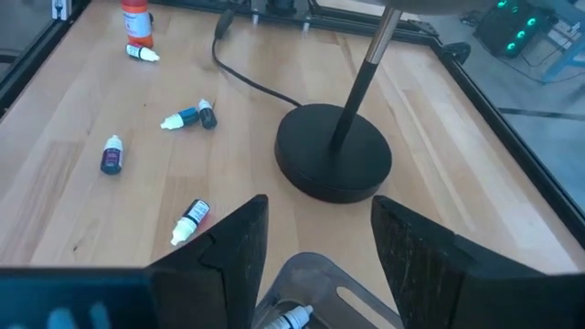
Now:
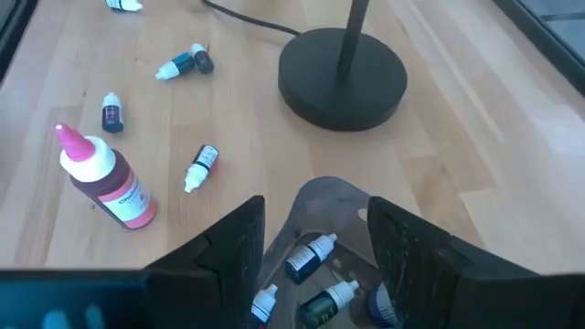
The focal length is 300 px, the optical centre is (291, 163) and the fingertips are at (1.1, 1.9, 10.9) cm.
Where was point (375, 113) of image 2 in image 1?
[360, 188]
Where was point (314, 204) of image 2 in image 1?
[299, 272]
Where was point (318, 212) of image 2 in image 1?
[301, 281]
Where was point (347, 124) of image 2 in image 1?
[334, 196]
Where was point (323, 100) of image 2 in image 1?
[314, 169]
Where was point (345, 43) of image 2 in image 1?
[341, 119]
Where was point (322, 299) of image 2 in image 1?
out of view
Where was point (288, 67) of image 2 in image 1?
[285, 134]
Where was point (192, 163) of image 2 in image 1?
[182, 216]
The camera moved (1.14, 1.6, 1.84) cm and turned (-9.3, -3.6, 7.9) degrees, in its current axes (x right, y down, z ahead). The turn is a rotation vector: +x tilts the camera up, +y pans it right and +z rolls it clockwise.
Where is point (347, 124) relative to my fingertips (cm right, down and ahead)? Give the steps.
Same point in image 1: (334, 196)
Lens distortion: small
Corrected for the turn = (334, 196) rotated by (9.3, 3.6, -7.9) degrees = (354, 140)
Shift in y = 140 − 124 = 16 px
Pixels from centre = 140 − 163 = -23 px
Depth = (focal length × move down − pixels from centre × move ahead) / shift = (300 × 1.6 − (-23) × 1.84) / 16 = (480 − (-42.32)) / 16 = 522.32 / 16 = 32.6 cm
Right of the camera = (x − centre x) × depth / focal length = (347 − 291) × 32.6 / 300 = 6.1 cm
Down from the camera = (y − centre y) × depth / focal length = (124 − 163) × 32.6 / 300 = -4.2 cm
Offset = (right, down, depth) − fingertips = (6.1, -4.2, 32.6) − (1.1, 1.9, 10.9) = (5.0, -6.1, 21.7) cm
Would closing now pinch that exact spot? no
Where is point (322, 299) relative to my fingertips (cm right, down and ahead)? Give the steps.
Same point in image 1: out of view, so can't triangulate
Estimated depth ≈ 21.5 cm
Right of the camera = (x − centre x) × depth / focal length = (322 − 291) × 21.5 / 300 = 2.2 cm
Down from the camera = (y − centre y) × depth / focal length = (299 − 163) × 21.5 / 300 = 9.7 cm
Offset = (right, down, depth) − fingertips = (2.2, 9.7, 21.5) − (1.1, 1.9, 10.9) = (1.1, 7.8, 10.6) cm
Would closing now pinch that exact spot? no
